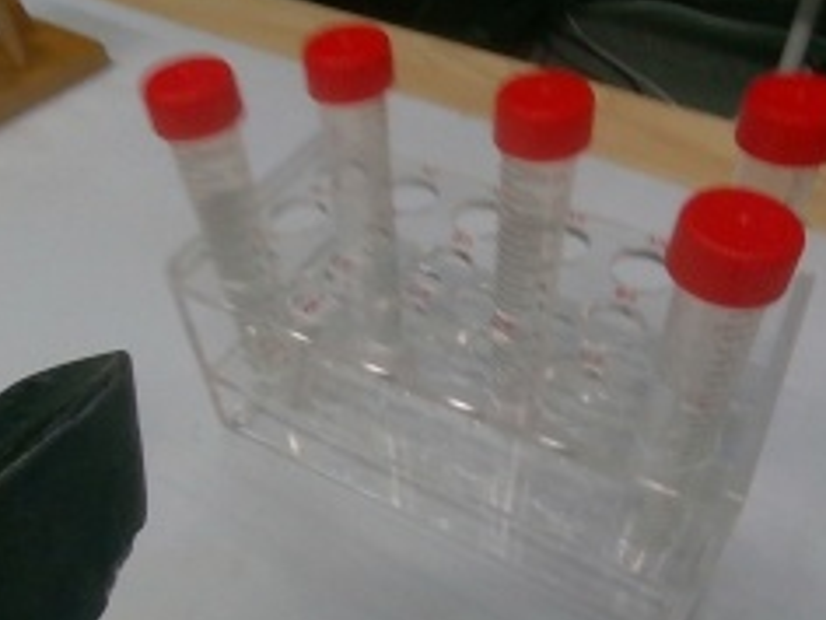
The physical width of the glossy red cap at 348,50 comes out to 1.9 centimetres.
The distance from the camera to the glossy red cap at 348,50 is 17.1 centimetres.
